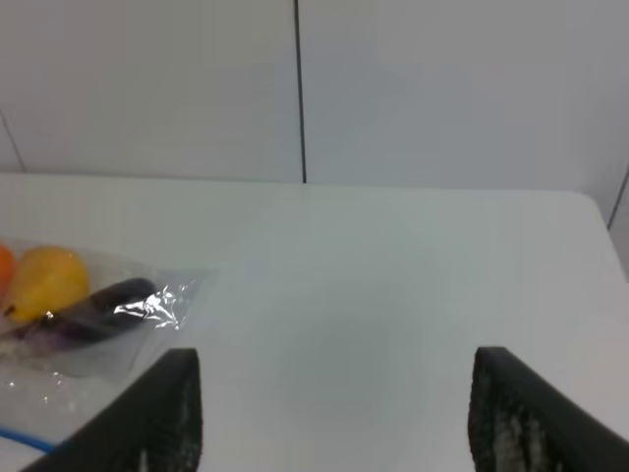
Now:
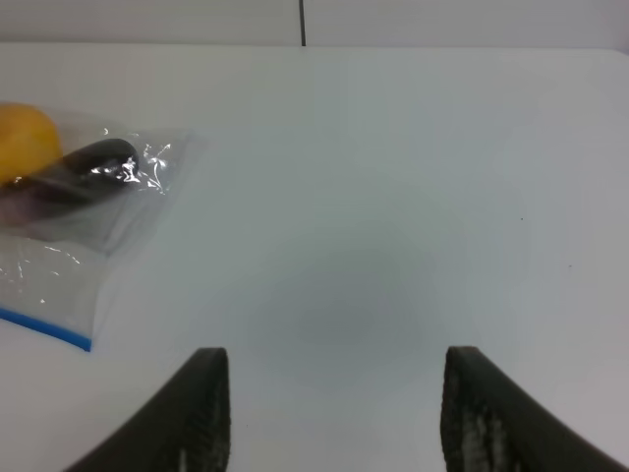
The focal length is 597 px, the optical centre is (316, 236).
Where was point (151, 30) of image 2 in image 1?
[170, 169]
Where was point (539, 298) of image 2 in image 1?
hidden
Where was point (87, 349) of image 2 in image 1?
out of view
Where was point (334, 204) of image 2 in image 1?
[332, 339]
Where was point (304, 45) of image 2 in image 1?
[305, 182]
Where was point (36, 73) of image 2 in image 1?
[66, 209]
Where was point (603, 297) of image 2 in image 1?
hidden
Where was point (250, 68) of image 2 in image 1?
[257, 205]
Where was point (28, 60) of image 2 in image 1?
[58, 197]
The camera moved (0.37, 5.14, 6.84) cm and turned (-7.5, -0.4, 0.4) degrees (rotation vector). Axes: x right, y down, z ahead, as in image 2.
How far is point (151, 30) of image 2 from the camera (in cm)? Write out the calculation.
In image 1: (170, 169)
Lens distortion: small
Without the rotation = (170, 169) rotated by (7.5, 0.4, -0.4) degrees = (170, 89)
Parallax in y = 89 - 30 = 59 px
Pixels from centre = 89 - 236 = -147 px
Depth = (focal length * move down - pixels from centre * move ahead) / parallax = (597 * 5.14 - (-147) * 6.84) / 59 = (3068.58 - (-1005.48)) / 59 = 4074.06 / 59 = 69.1 cm
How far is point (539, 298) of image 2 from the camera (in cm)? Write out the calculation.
In image 1: hidden, so can't triangulate
Estimated depth ~ 44.9 cm
